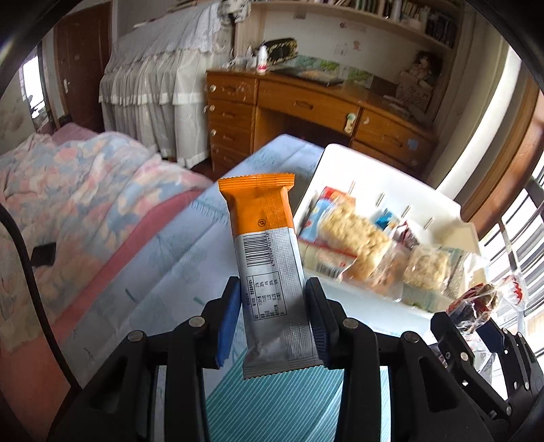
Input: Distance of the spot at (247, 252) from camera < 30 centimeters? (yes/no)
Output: yes
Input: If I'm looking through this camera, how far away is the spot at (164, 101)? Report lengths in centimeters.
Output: ~100.8 centimeters
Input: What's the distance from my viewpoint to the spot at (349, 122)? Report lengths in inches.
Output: ~29.8 inches
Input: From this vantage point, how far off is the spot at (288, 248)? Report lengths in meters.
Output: ~0.120 meters
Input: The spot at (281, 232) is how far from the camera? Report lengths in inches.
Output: ~4.9 inches
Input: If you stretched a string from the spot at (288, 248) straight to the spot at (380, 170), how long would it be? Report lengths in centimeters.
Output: ~28.6 centimeters
